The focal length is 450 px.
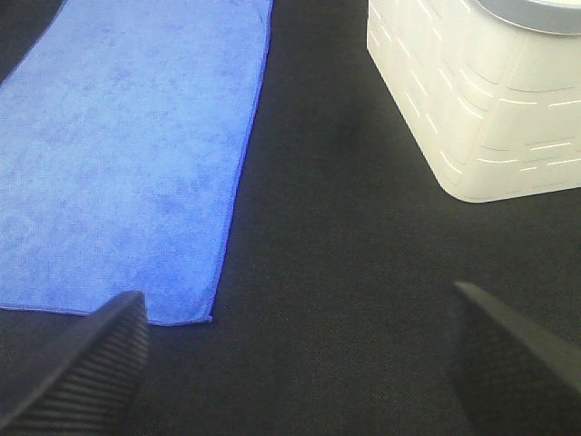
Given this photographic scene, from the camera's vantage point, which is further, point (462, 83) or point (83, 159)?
point (83, 159)

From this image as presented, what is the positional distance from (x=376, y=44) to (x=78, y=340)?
1.727ft

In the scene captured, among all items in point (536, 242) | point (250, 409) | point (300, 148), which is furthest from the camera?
point (300, 148)

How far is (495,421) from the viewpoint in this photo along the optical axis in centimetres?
9.5

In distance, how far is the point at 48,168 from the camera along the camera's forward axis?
48.1 centimetres

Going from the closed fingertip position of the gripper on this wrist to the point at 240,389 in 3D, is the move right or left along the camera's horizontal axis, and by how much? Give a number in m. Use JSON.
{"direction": "left", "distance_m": 0.038}

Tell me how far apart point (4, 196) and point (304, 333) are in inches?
13.04

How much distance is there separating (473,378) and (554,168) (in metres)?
0.368

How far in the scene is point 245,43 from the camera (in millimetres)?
617

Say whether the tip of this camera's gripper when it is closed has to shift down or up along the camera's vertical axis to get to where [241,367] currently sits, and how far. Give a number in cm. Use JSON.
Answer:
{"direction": "down", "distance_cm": 9.5}

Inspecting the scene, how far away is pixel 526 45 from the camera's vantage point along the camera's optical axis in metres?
0.301

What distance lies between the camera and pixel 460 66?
0.358 meters

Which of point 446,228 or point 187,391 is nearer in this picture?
point 187,391

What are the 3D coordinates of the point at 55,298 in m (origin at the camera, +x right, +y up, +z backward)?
(-0.199, -0.081, -0.389)

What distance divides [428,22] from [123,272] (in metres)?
0.345

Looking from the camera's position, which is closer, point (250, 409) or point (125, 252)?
point (250, 409)

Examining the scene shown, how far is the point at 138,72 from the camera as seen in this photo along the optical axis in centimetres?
58.0

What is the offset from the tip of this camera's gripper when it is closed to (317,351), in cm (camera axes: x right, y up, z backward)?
(2.1, -8.5, -23.5)

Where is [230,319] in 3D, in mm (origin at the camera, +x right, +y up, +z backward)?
(-50, -96, -373)

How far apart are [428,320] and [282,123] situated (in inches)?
10.46

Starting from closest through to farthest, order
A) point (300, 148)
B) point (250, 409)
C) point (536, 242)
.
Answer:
point (250, 409)
point (536, 242)
point (300, 148)

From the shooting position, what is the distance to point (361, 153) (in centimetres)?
48.6

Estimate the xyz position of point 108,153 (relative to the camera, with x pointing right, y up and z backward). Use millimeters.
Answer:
(-196, 52, -493)

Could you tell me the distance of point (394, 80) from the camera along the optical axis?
1.687 ft

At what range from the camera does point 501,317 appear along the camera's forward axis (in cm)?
9.6

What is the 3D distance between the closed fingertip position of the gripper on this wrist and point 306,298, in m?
0.268

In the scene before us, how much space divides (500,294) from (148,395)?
0.291m
